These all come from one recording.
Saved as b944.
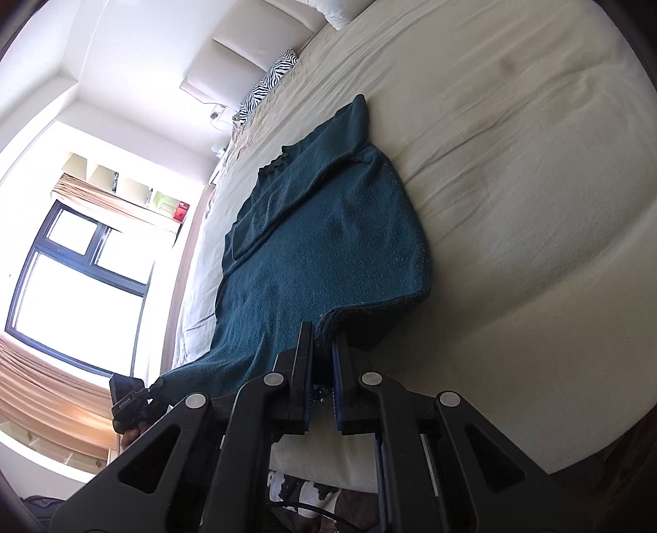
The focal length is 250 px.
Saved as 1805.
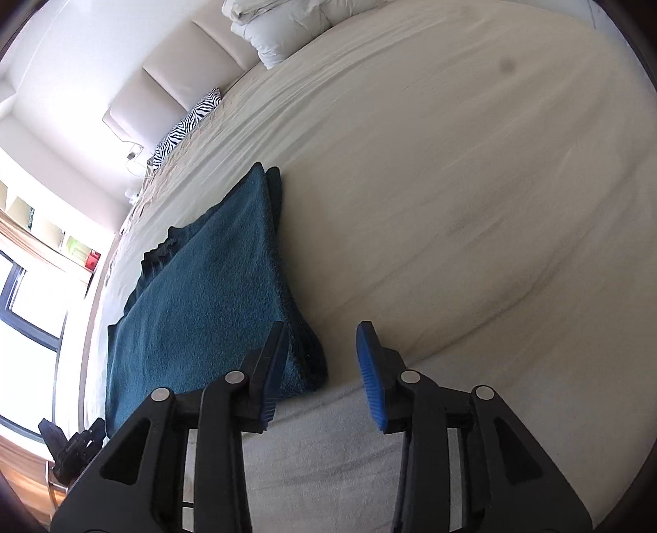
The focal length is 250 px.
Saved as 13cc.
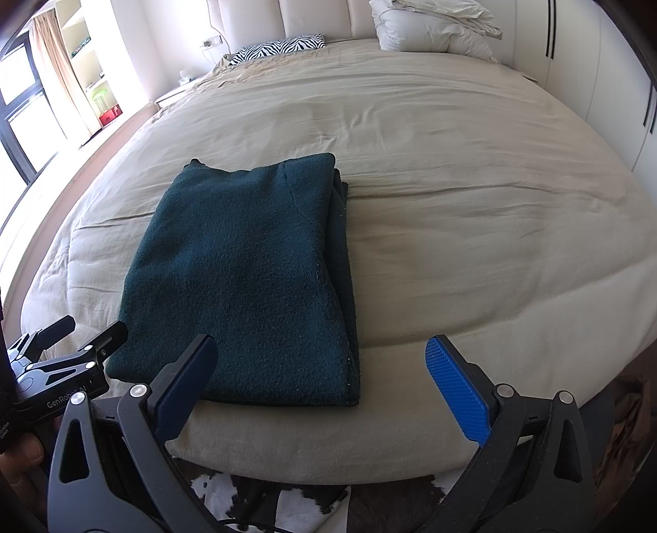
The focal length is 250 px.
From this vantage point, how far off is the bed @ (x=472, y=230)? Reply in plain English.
Approximately 25.9 centimeters.
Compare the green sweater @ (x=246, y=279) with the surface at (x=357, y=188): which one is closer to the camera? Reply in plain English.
The closer one is the green sweater @ (x=246, y=279).
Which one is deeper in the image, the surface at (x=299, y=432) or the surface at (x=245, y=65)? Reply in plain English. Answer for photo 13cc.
Probably the surface at (x=245, y=65).
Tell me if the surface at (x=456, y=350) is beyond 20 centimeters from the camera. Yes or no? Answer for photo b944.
No.
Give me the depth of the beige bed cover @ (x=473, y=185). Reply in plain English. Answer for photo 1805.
It's 13.6 centimeters away.
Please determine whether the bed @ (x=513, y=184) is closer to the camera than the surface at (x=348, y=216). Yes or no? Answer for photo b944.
Yes.
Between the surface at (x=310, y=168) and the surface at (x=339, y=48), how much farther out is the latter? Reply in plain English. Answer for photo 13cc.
That's about 75.1 centimeters.
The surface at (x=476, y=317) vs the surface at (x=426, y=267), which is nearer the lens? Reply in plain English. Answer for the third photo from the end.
The surface at (x=476, y=317) is closer.
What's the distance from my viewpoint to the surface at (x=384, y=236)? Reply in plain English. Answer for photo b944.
The depth is 24.2 centimeters.
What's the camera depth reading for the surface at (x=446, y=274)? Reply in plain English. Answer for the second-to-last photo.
12.4 centimeters.
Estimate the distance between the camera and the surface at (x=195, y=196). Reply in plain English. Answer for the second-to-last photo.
Close to 43.1 centimeters.
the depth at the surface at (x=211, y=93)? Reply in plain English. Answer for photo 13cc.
Maybe 79.2 centimeters.
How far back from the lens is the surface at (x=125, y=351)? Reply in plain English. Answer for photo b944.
About 192.3 centimeters.
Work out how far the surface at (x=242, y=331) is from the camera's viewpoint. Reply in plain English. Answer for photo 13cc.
Roughly 18.3 centimeters.
